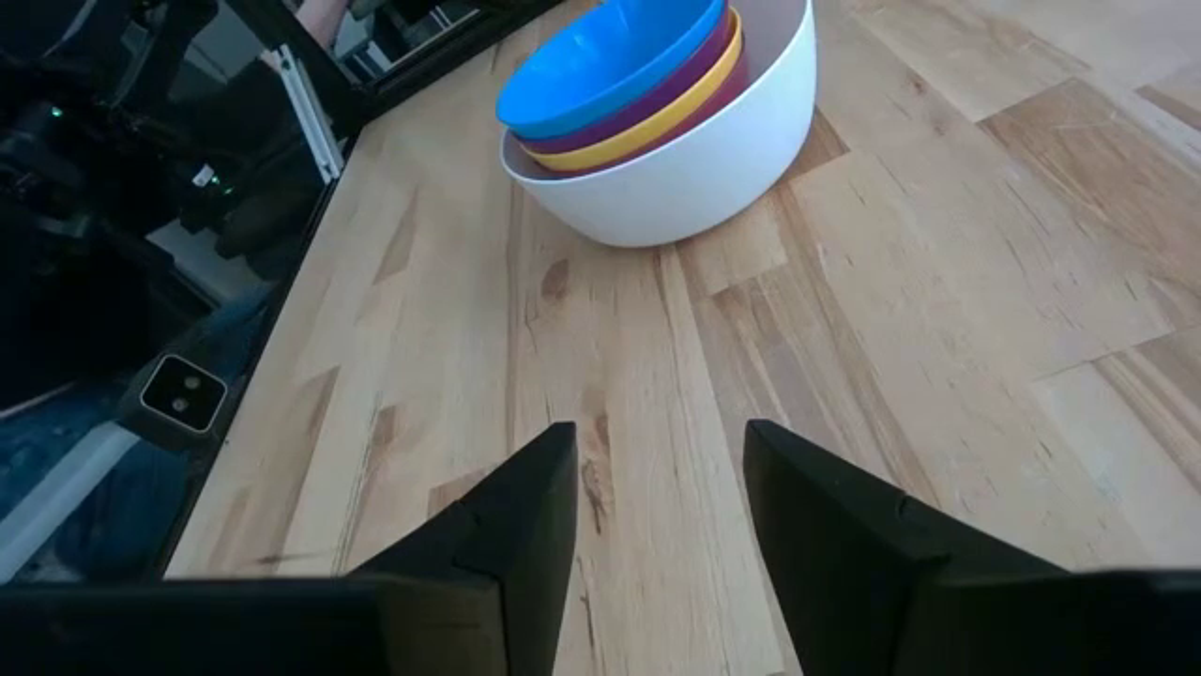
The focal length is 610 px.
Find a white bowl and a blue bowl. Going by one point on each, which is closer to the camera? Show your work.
White bowl: at (665, 196), depth ~ 24.4 cm
Blue bowl: at (627, 44), depth ~ 31.8 cm
Comparison: 24.4 < 31.8
Closer to the camera: white bowl
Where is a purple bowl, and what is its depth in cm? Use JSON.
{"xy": [672, 85], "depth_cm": 23.5}
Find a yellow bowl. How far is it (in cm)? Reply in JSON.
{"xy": [610, 149], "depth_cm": 24.7}
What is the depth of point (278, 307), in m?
0.487
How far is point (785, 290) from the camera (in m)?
0.242
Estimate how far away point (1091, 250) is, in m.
0.191
